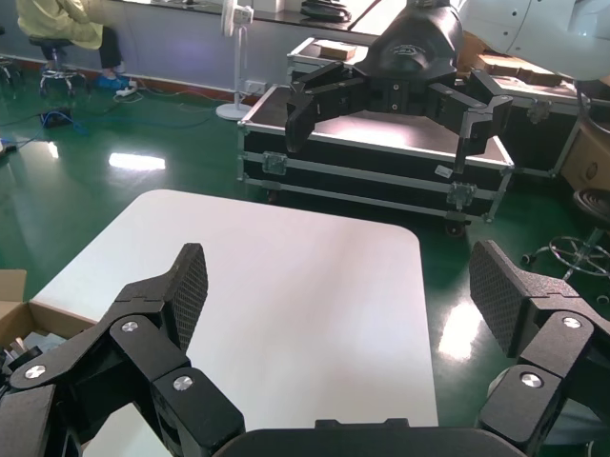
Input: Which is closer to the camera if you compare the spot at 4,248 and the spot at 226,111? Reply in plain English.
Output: The spot at 4,248 is in front.
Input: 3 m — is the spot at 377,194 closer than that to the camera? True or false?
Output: True
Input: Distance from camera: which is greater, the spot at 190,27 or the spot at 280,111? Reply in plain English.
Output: The spot at 190,27 is more distant.
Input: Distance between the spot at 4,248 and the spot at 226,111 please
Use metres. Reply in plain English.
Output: I'd say 1.89 m.
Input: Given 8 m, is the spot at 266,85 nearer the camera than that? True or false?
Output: True
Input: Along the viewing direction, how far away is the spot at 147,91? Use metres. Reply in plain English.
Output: The spot at 147,91 sits about 3.60 m away.
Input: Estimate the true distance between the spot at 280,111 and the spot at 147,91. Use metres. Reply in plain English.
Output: Estimated: 2.05 m.
